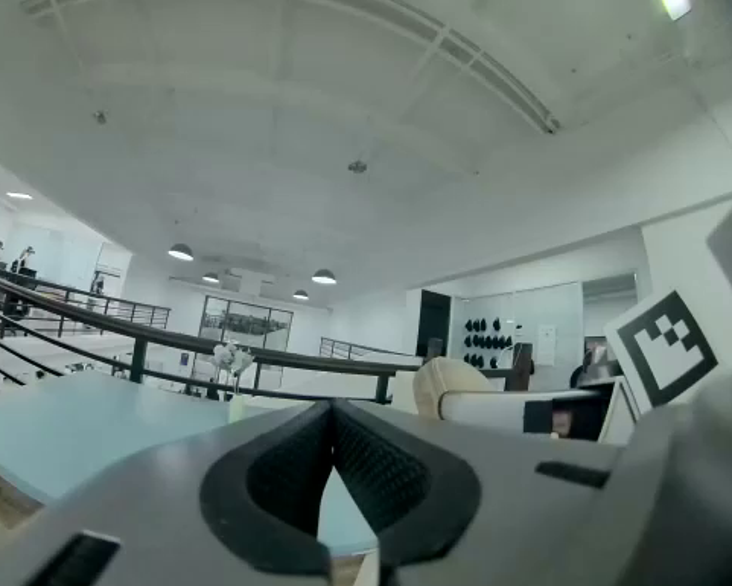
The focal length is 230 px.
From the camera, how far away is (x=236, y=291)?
234.09 inches

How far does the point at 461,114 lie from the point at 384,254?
2.838 metres

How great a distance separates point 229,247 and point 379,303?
4.066 meters

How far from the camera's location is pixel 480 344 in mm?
4487

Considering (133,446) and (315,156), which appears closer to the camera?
(133,446)

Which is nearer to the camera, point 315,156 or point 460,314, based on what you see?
point 315,156

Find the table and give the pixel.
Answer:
(63, 423)

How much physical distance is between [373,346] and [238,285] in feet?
13.778

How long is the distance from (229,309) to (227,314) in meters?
0.141

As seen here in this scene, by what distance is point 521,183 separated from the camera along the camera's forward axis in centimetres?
230.0

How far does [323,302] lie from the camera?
700.0cm

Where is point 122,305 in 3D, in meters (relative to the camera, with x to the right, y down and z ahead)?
(-5.536, 0.358, 3.513)

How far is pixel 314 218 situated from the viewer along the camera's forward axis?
4.155 m

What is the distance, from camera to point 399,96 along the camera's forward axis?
74.76 inches

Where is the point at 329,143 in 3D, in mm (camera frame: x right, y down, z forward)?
(-407, -1895, 2556)

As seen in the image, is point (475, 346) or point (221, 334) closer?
point (475, 346)

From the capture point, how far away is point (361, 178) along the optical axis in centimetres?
317.6

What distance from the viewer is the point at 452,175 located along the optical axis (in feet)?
9.731
